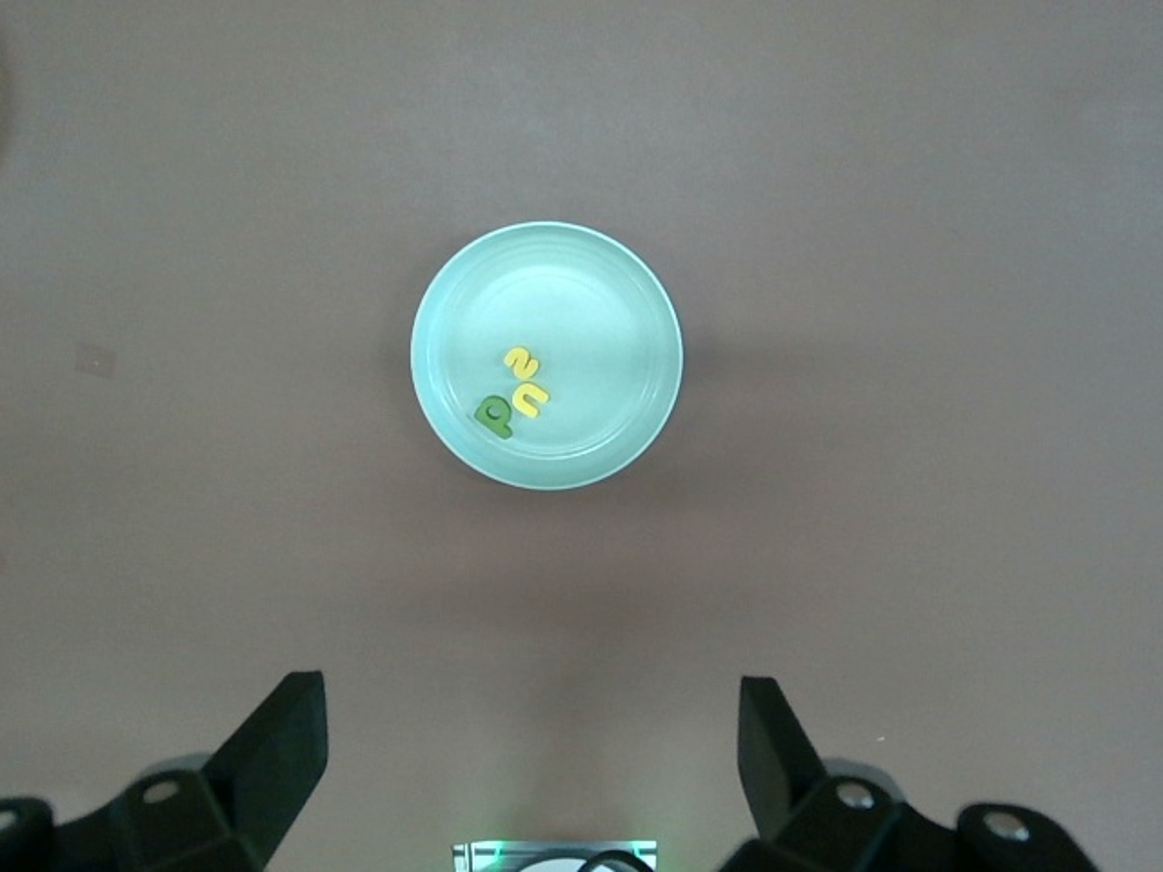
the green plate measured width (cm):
19.7
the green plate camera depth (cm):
52.0
